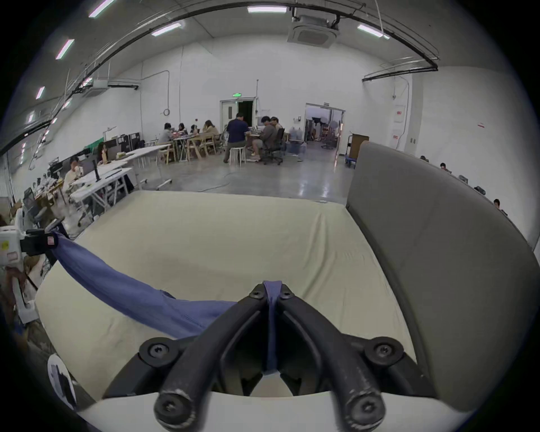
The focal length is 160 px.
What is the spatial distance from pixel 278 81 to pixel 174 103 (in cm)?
457.4

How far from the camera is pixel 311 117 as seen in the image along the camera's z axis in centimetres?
582.3

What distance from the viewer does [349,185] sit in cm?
318.8

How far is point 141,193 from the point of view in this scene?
1.192m

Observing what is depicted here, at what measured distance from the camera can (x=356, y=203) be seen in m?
0.977

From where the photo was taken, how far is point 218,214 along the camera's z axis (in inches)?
37.87

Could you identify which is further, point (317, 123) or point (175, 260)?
point (317, 123)

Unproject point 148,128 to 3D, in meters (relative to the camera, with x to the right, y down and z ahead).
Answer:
(-5.958, -4.321, 5.566)

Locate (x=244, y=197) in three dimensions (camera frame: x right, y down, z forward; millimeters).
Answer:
(-188, -138, 1178)

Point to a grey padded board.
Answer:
(431,249)

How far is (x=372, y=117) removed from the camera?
5.290 meters

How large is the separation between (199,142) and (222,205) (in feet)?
13.980

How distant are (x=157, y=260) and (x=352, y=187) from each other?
1.269 meters

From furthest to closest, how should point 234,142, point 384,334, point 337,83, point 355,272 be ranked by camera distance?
1. point 337,83
2. point 234,142
3. point 355,272
4. point 384,334

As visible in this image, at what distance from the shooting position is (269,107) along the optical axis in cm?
547.4

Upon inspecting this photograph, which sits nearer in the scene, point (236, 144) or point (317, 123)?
point (236, 144)

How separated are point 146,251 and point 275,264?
643 millimetres

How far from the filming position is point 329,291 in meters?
0.541
